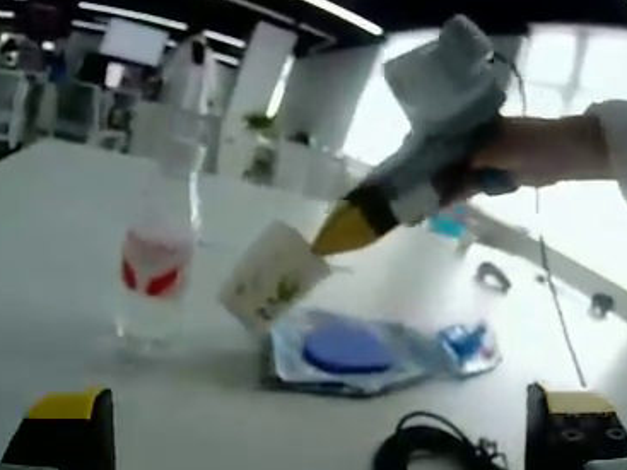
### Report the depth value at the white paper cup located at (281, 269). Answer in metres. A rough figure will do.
About 0.28 m.

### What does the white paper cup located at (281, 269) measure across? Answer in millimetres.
About 54 mm.

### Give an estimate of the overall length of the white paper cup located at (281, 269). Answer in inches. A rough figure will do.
About 3 in.

